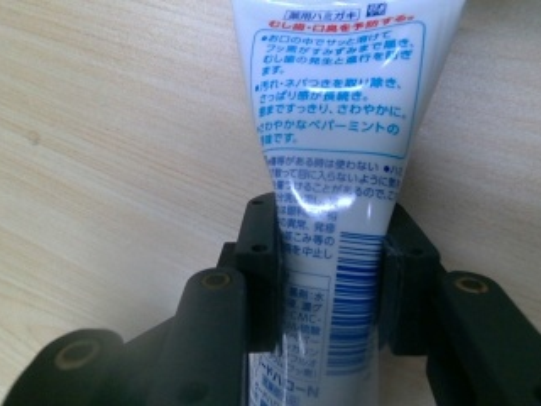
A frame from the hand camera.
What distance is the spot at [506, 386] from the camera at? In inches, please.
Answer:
1.7in
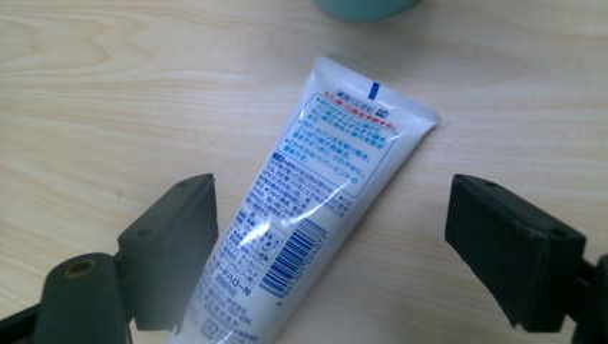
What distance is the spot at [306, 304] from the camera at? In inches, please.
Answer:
5.8in
